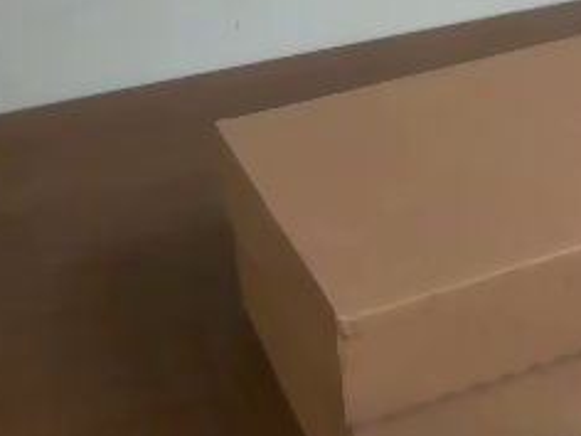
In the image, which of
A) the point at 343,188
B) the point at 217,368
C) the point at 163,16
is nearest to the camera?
the point at 343,188

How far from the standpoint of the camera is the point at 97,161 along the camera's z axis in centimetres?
52.1

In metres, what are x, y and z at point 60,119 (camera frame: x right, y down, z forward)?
(-0.170, -0.073, 0.579)

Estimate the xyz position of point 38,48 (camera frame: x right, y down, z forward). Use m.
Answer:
(-0.190, -0.128, 0.586)

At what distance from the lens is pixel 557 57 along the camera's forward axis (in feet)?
1.131

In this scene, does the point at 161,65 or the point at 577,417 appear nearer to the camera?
the point at 577,417

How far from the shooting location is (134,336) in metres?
0.374

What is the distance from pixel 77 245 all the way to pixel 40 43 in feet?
0.709

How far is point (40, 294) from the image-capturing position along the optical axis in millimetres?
408

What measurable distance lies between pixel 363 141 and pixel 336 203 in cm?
4.3

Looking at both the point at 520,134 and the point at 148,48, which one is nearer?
the point at 520,134

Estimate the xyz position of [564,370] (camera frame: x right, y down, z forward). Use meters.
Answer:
(0.090, 0.050, 0.271)

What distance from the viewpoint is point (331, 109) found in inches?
12.88

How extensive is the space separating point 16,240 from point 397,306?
0.292 meters

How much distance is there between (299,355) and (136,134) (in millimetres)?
302

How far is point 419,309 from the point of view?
229 millimetres

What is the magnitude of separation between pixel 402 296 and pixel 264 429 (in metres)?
0.121

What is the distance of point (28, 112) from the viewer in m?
0.597

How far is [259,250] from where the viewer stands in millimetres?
306

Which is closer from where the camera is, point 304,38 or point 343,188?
point 343,188

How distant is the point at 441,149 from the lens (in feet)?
0.958

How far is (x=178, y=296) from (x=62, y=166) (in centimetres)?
17.2

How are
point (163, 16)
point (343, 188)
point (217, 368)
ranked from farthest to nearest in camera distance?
point (163, 16) → point (217, 368) → point (343, 188)
